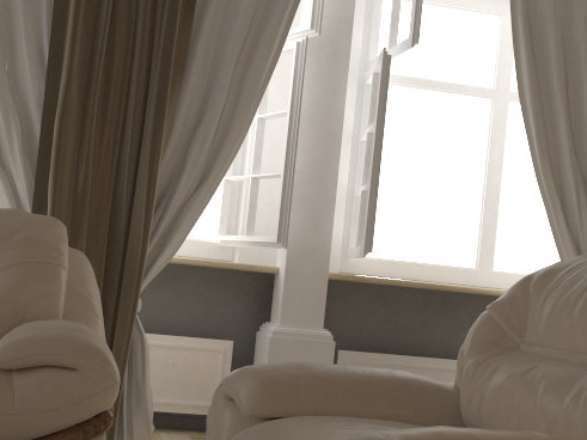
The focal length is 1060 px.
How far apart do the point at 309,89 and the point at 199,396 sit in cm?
149

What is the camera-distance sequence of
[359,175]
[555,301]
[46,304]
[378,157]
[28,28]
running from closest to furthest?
[555,301] → [46,304] → [28,28] → [378,157] → [359,175]

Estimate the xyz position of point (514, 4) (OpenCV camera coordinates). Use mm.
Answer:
(951, -927, 4597)

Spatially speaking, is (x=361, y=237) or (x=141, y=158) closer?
(x=141, y=158)

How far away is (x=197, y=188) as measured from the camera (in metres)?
4.32

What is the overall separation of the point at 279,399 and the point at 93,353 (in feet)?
2.33

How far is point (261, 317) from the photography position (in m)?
5.04

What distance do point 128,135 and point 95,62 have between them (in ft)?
1.01

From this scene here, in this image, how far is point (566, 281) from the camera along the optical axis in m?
2.31

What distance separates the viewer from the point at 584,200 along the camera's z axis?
462 centimetres

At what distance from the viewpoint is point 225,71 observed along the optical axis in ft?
14.0

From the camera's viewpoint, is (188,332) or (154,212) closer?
(154,212)

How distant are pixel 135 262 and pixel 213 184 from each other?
46 centimetres

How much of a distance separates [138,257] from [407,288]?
1.62m

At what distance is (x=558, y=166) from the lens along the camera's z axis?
4657 millimetres

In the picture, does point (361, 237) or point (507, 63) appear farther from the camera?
point (507, 63)

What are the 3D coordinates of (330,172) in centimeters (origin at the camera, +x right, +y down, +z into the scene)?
(17, -21, 476)

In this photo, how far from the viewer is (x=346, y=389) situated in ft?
7.78

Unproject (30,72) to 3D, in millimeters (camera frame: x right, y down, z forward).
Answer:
(-1018, -571, 4111)

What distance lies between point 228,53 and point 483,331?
2.18 meters

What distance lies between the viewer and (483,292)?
5.03 m

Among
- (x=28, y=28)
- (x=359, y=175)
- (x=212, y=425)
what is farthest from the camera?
(x=359, y=175)

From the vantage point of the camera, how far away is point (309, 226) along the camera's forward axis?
4729 mm
